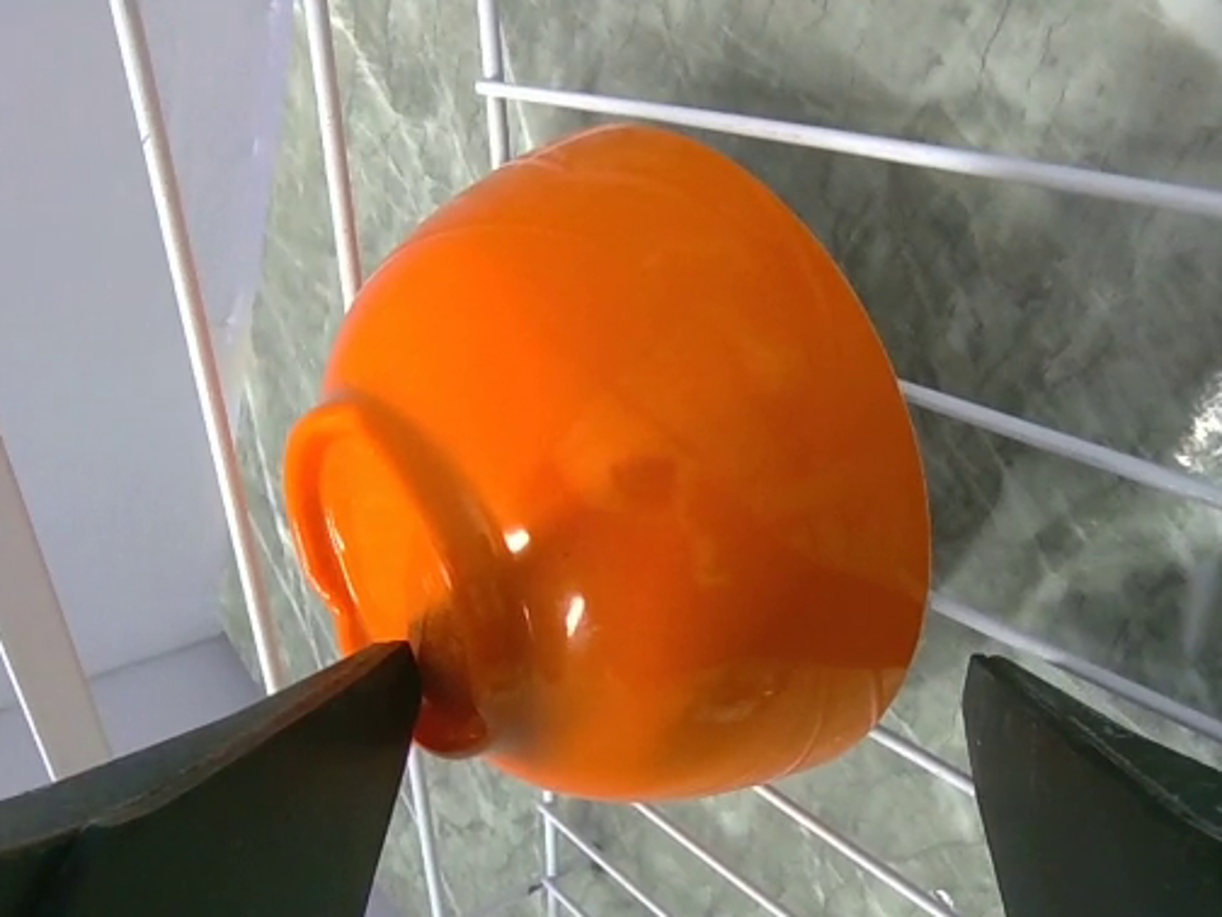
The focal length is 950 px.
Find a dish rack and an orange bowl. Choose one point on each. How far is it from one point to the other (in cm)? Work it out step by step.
Dish rack: at (1, 554), depth ≈ 15.1 cm
Orange bowl: at (604, 462), depth ≈ 11.2 cm
Difference across the image ≈ 10.3 cm
Depth difference = 15.1 - 11.2 = 3.9 cm
Distance = sqrt(difference across the image^2 + depth difference^2) = sqrt(10.3^2 + 3.9^2) = 11.0 cm
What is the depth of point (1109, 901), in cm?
9.3
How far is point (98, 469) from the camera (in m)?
0.362
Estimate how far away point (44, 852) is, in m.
0.071
